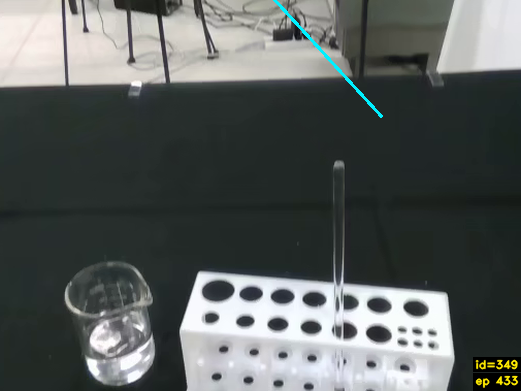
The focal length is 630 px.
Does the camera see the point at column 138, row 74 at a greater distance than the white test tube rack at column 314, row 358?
yep

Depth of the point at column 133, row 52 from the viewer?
2.904 m

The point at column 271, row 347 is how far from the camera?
0.529 m

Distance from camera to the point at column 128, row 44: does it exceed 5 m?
nope

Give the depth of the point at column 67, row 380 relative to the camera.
0.601 m

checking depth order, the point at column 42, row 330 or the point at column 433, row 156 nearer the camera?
the point at column 42, row 330

